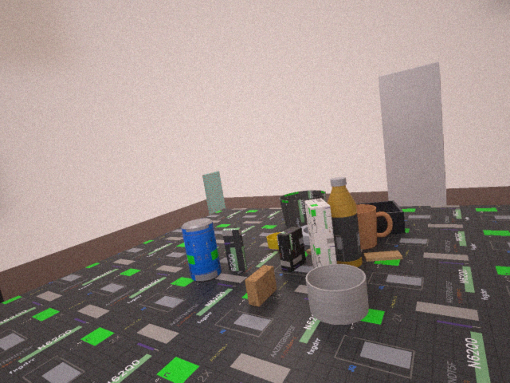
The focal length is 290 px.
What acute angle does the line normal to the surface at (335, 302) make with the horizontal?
0°
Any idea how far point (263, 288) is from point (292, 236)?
5 in
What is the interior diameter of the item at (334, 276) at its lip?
3 in
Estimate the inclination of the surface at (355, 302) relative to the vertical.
0°
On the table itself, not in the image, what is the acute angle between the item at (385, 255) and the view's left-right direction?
11°
